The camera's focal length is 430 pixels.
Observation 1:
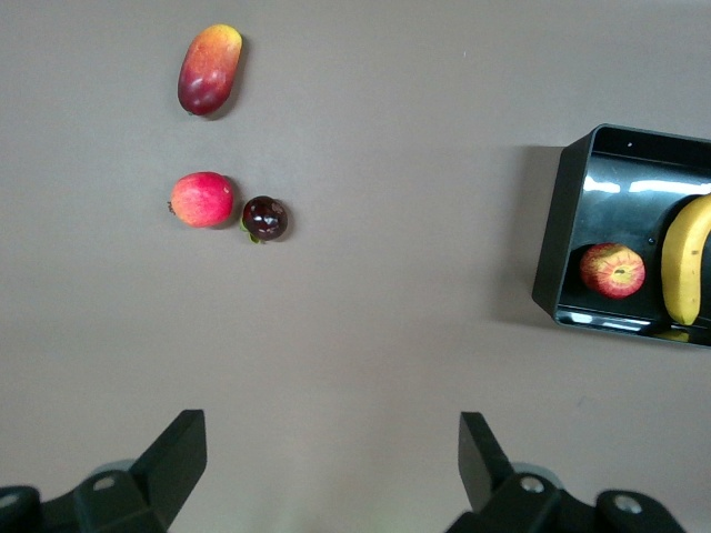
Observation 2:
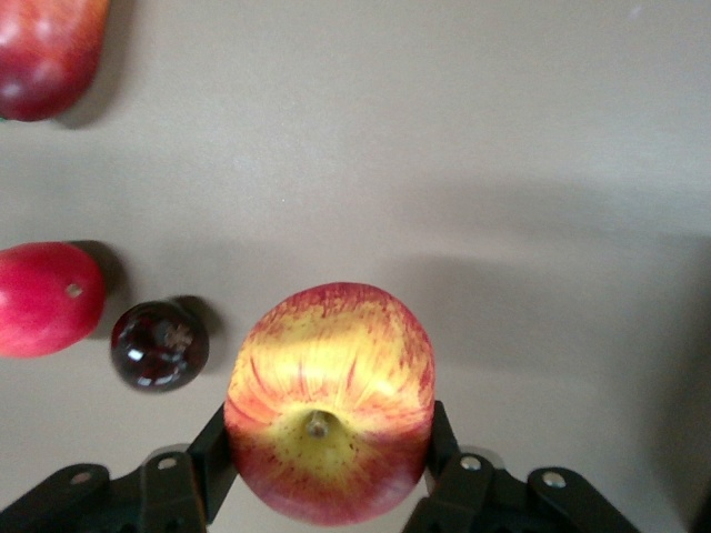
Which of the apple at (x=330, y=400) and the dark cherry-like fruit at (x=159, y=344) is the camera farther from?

The dark cherry-like fruit is the farther one.

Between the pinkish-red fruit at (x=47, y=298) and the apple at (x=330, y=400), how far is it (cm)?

I get 22.4 centimeters.

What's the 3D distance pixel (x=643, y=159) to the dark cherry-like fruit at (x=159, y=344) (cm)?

They're about 31.5 centimeters apart.

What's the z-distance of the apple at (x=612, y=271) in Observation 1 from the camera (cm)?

That's 54.7 centimeters.

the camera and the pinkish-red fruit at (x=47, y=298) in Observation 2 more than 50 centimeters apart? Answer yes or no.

no

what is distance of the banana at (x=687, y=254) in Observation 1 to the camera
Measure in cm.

It's roughly 56.6 centimeters from the lens.

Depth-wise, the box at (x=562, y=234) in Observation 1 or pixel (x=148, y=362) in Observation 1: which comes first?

The box at (x=562, y=234) in Observation 1 sits closer.

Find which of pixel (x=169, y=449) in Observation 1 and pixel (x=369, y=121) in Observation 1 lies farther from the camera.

Pixel (x=369, y=121) in Observation 1 is farther.

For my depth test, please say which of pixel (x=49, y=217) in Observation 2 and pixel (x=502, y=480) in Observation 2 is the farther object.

Pixel (x=49, y=217) in Observation 2 is farther.

